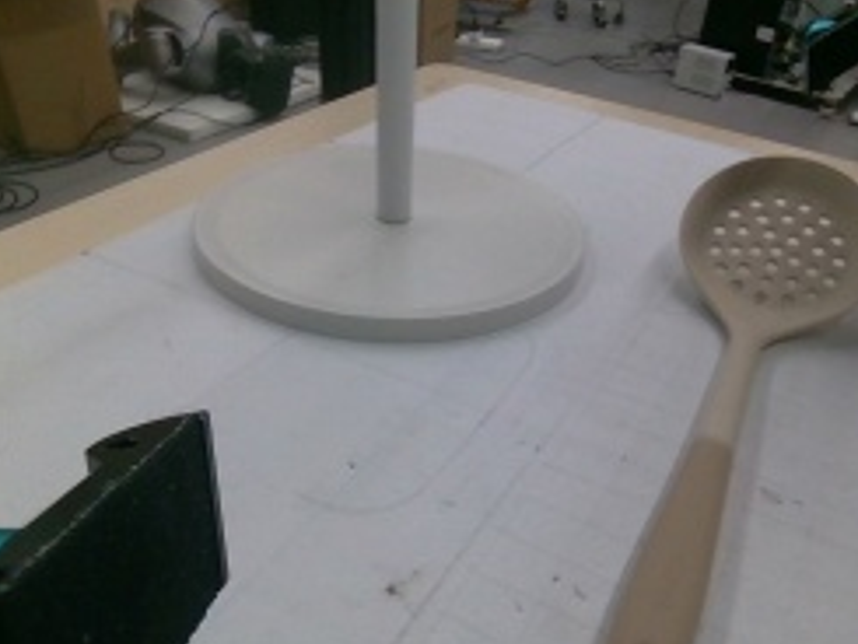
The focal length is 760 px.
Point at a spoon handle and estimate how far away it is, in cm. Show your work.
Position in the image: (667, 586)
Edge pixels: (646, 531), (714, 550)
Span in pixels = sqrt((714 - 646)^2 + (550 - 531)^2) = 71 px
True span: about 2.2 cm
Distance from the camera = focal length * true span / span in pixels = 760 * 2.2 / 71 = 23.5 cm
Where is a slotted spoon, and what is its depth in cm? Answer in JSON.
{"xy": [786, 239], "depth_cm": 40.1}
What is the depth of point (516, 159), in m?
0.54
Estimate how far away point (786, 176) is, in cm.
41.5
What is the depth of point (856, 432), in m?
0.33
